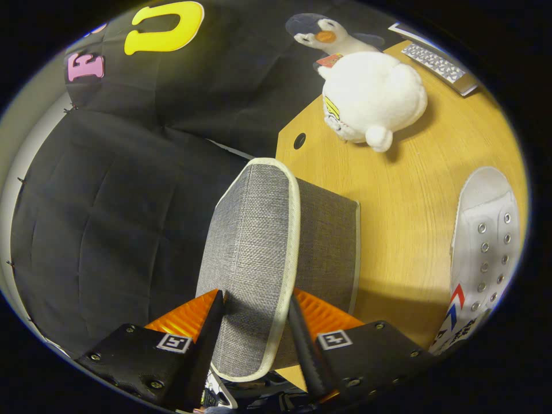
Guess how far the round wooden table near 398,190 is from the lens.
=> It's about 0.202 m away.
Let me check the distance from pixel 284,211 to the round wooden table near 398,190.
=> 0.163 m
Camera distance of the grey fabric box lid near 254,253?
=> The grey fabric box lid near 254,253 sits about 0.138 m away.
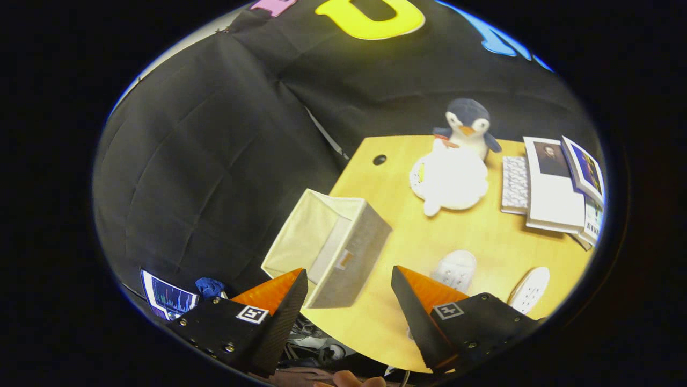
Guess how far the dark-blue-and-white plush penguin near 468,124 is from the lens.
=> It's about 0.281 m away.
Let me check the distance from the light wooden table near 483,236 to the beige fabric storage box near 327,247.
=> 0.410 m
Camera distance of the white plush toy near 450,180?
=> The white plush toy near 450,180 sits about 0.322 m away.
